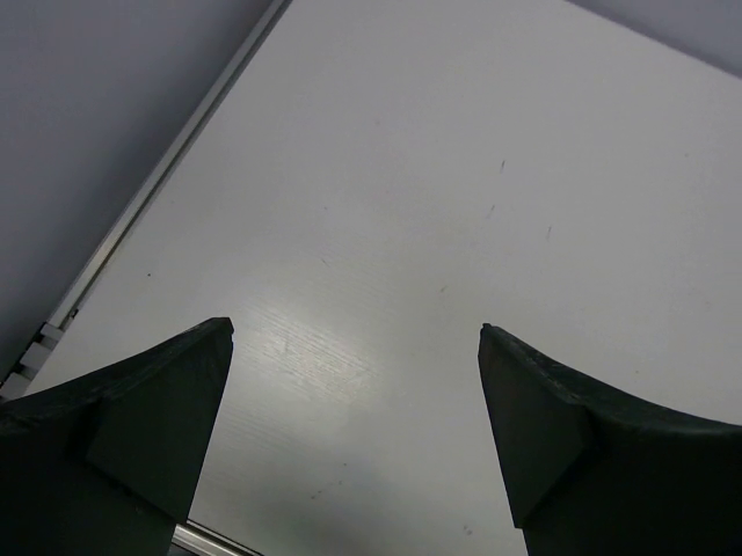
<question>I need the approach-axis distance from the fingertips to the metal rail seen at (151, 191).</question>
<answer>27.0 centimetres</answer>
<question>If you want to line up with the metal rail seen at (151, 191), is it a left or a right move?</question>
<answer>left</answer>
